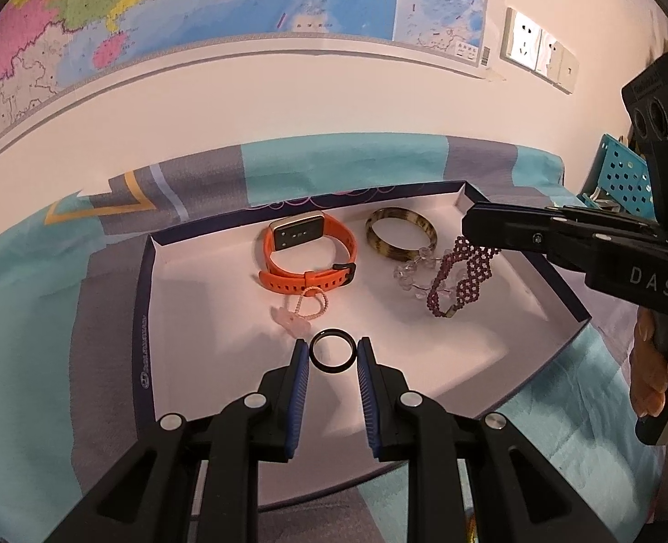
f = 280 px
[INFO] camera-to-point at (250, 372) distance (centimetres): 14.6
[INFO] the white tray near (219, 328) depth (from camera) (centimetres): 16.1
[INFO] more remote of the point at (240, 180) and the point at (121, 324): point at (240, 180)
